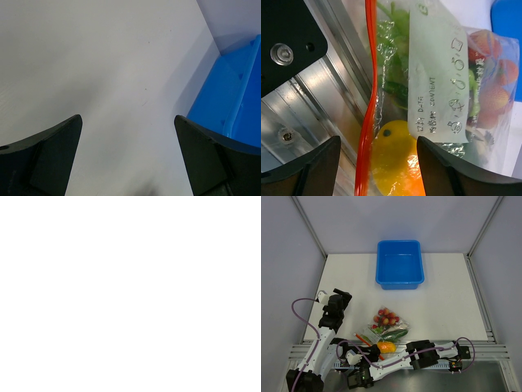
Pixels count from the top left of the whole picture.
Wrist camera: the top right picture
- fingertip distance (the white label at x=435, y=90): 2.5 inches.
